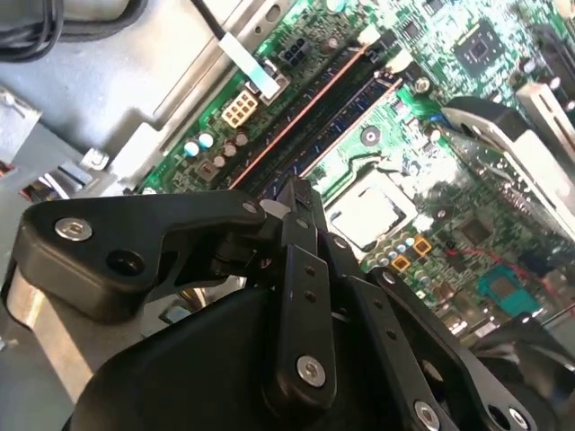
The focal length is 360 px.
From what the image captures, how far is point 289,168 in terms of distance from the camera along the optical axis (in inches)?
7.82

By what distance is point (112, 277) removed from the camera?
0.064 metres

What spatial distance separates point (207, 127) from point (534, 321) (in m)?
0.220

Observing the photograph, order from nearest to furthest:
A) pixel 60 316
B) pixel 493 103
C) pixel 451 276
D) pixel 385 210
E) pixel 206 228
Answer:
pixel 60 316 → pixel 206 228 → pixel 493 103 → pixel 385 210 → pixel 451 276

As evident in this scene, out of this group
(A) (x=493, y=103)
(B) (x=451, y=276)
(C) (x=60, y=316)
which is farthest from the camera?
(B) (x=451, y=276)

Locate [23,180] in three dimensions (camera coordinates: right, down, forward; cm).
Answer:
(-12.4, -1.6, 16.6)

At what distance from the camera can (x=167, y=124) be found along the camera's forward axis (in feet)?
0.693

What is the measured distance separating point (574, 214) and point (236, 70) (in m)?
0.183

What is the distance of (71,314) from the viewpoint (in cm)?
6.5

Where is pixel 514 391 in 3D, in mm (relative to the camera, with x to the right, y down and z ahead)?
(125, 97, 193)

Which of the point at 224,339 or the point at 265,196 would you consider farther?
the point at 265,196

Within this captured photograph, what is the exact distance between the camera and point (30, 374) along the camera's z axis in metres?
0.198

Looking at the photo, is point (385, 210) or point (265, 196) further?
point (385, 210)

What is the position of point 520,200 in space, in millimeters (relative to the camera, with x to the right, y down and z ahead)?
(120, -7, 181)

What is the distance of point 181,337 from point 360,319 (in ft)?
0.142

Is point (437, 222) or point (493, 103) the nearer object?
point (493, 103)

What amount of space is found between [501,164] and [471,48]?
0.076 metres

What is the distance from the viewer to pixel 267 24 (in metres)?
0.189

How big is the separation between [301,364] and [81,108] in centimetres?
21.2

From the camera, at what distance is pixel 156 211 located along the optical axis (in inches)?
3.43

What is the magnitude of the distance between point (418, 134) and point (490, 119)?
6.7cm

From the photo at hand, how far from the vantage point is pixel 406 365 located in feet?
0.251

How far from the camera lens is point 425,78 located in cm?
19.7
